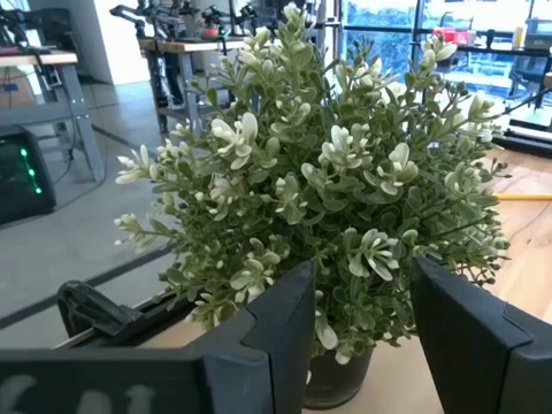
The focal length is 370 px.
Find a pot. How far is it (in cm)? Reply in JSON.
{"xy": [337, 380], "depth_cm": 23.2}
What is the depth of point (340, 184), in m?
0.142
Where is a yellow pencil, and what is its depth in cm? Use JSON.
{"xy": [544, 194], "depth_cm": 53.1}
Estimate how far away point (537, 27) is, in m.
3.439
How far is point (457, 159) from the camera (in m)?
0.154
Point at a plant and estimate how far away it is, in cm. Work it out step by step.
Location: (335, 177)
Endpoints: (188, 299), (464, 86)
Size in the image = sqrt((464 - 188)**2 + (299 - 86)**2) = 349 px
Real size ~ 14.8 cm
Depth = focal length * real size / size in the image = 370 * 14.8 / 349 = 15.7 cm
